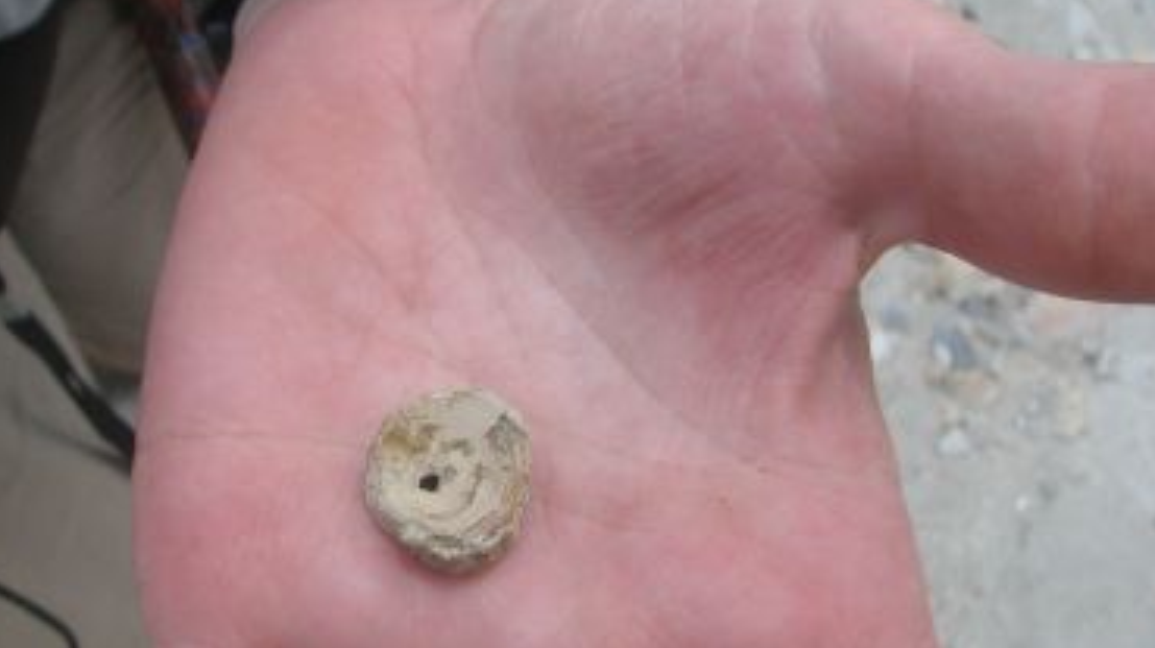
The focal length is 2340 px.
> From the camera, how far is the small stone located at (452, 477)?
266 millimetres
> Quick check: how far is the surface at (662, 258) from the small stone located at (452, 477)?
35 millimetres
> Distance of the surface at (474, 421) from camera < 400 millimetres? (Y/N)
Y
> camera to the surface at (1053, 186) distance pls
244 millimetres
> Any idea how far the surface at (968, 61) is from the surface at (474, 421)?
69 millimetres
> In this picture, how far from the camera is the surface at (968, 61)?
247 millimetres
> Need depth of the surface at (662, 258) from the camera.
268 millimetres
